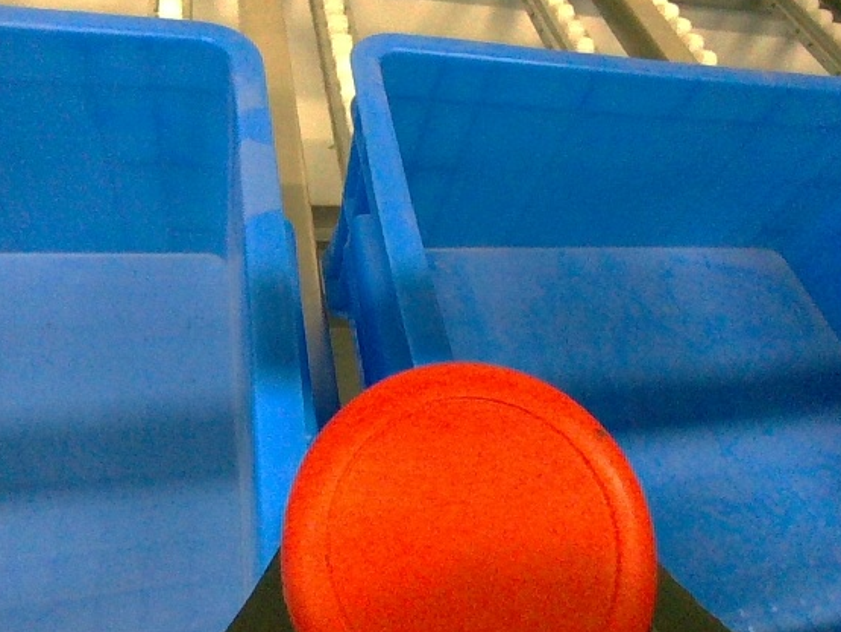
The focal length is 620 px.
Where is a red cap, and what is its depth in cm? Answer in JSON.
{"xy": [468, 526], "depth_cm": 6.5}
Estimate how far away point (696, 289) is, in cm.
49.2
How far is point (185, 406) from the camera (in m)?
0.352
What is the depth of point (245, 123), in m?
0.260
